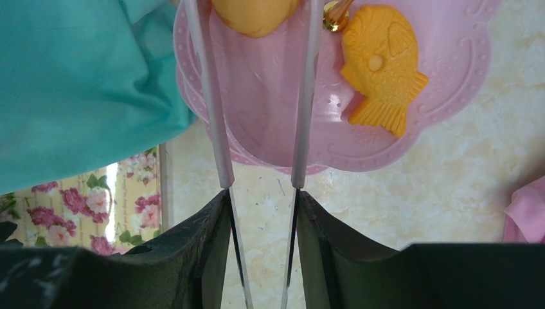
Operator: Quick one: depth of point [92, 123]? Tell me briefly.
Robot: The camera is 246 mm from point [92, 123].
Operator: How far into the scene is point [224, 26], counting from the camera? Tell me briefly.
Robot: Around 126 mm.
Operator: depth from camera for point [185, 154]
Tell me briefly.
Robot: Estimated at 354 mm.
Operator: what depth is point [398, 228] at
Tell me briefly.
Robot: It's about 372 mm away.
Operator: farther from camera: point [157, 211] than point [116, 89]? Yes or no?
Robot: yes
